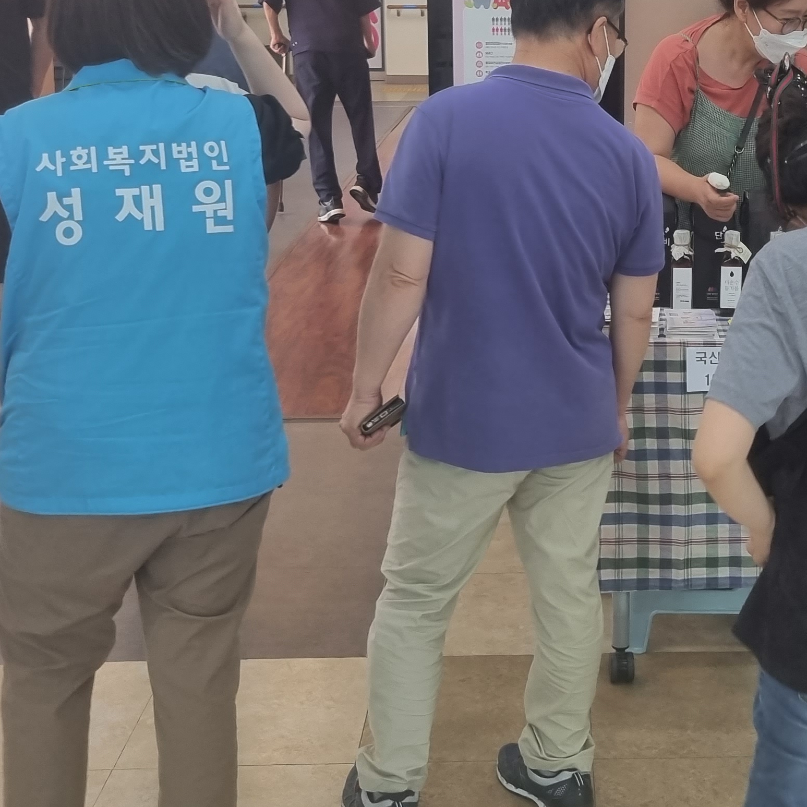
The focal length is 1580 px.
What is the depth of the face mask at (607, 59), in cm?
270.0
